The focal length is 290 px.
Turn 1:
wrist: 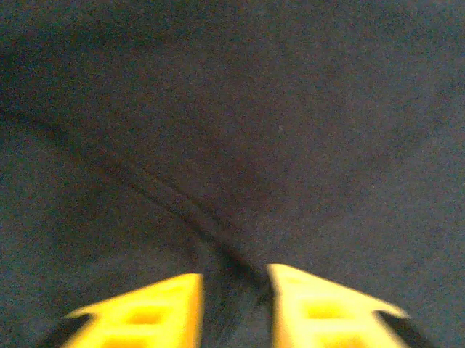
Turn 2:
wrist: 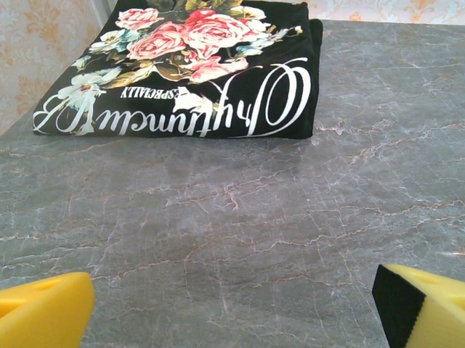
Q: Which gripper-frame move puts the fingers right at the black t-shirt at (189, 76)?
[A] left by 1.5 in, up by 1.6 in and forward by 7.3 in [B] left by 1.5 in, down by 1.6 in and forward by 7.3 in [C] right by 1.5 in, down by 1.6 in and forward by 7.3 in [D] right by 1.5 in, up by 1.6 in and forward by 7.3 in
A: [A]
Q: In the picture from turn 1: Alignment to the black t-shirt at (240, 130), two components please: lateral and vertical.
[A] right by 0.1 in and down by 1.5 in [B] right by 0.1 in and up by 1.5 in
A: [B]
